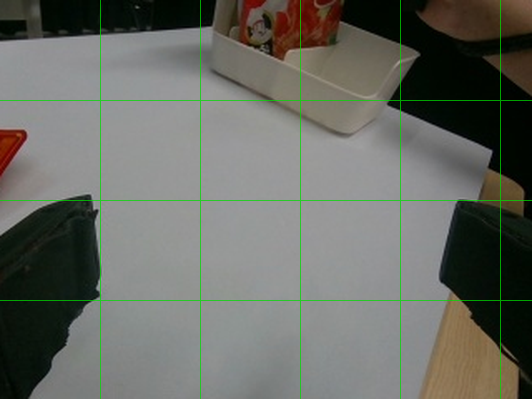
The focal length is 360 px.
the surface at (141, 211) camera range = 233 mm
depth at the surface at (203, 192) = 270 mm
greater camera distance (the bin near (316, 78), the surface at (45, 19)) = the surface at (45, 19)
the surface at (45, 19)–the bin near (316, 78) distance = 2262 mm
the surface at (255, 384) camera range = 167 mm
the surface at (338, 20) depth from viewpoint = 475 mm
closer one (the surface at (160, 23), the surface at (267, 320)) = the surface at (267, 320)
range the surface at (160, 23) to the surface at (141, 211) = 1491 mm
